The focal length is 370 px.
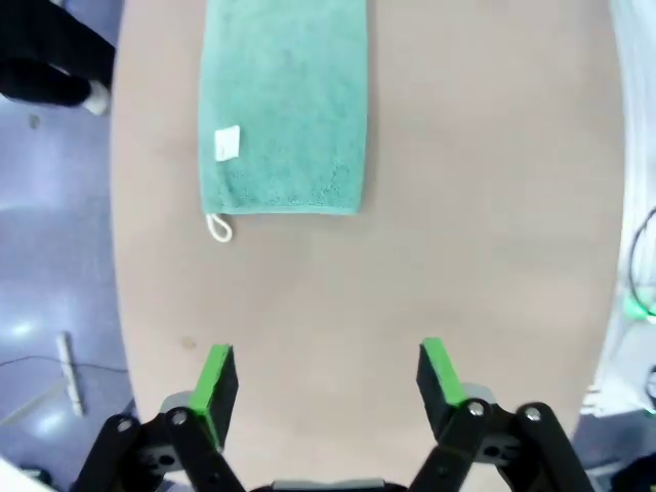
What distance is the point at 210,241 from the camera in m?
0.388

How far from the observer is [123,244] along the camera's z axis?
1.328 ft

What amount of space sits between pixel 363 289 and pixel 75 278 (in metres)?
1.641

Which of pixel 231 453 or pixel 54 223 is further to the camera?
pixel 54 223

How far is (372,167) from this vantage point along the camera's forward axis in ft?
1.154

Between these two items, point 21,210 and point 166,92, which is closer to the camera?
point 166,92

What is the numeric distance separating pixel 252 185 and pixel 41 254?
69.24 inches

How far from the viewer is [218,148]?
1.198ft

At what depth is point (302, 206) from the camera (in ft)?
1.201

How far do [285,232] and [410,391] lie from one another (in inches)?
8.74

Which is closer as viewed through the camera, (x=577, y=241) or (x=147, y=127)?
(x=577, y=241)

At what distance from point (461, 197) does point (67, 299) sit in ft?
6.046

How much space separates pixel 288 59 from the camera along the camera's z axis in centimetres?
33.8

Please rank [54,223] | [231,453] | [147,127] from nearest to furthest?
[147,127] < [231,453] < [54,223]

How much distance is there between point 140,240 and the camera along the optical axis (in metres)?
0.400

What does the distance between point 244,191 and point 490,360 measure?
0.320 meters

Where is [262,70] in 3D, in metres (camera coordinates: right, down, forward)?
(-0.065, -0.186, 0.343)

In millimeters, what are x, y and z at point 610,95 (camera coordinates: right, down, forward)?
(312, -174, 297)

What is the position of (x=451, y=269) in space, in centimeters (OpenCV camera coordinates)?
(12.5, 1.6, 36.0)

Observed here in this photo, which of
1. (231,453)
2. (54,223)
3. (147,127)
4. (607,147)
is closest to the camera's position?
(607,147)

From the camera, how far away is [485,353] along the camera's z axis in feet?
1.217

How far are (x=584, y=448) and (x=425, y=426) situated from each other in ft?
5.497

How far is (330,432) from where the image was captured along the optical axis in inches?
16.30
